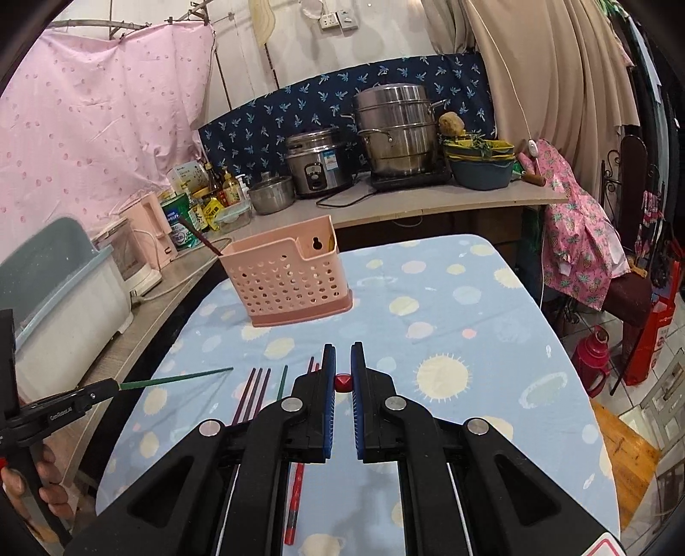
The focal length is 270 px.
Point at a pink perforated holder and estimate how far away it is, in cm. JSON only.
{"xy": [286, 273], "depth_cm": 39.4}
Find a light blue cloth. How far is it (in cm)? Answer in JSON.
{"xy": [441, 315], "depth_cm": 36.5}
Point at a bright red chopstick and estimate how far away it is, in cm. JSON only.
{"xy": [293, 510], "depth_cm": 18.6}
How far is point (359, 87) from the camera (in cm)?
92.3
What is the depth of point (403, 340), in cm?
34.7
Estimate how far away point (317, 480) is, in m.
0.215
